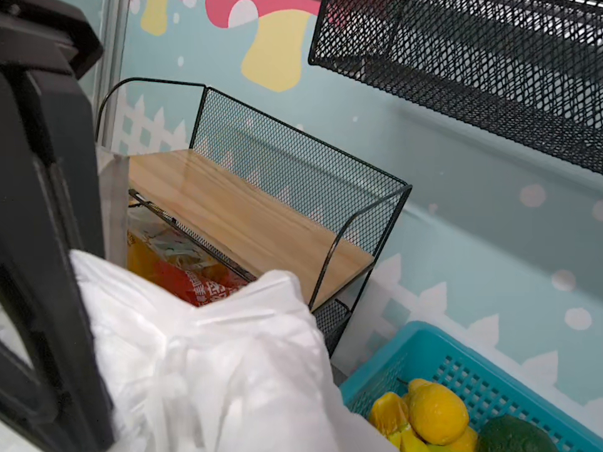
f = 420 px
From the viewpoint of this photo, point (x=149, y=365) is 86 millimetres away.
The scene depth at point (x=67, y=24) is 114 millimetres.
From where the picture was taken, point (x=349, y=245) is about 478 millimetres away.
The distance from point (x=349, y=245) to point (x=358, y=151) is 136 millimetres.
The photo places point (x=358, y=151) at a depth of 557 millimetres.
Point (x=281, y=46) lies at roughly 595 millimetres from the camera.
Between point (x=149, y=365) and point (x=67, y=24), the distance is 94 millimetres.
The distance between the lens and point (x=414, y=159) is 520 millimetres.
